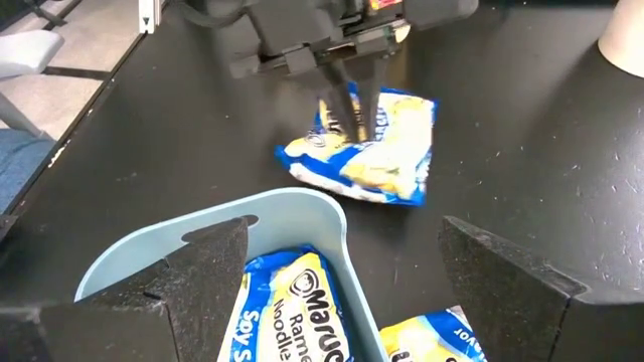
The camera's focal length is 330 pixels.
Question: Determine whether the point at column 305, row 248 is positioned at a distance of less than 5 inches from the camera. Yes or no?
Answer: No.

Question: How far off is the point at column 342, row 308 from whoever took this picture?
Answer: 8.2 inches.

Question: Along the viewing direction, how far away is the point at column 202, row 256?
Answer: 3.0 inches.

Question: Given the point at column 524, row 67 and the point at column 169, row 168, return the one farther from the camera.
Answer: The point at column 524, row 67.

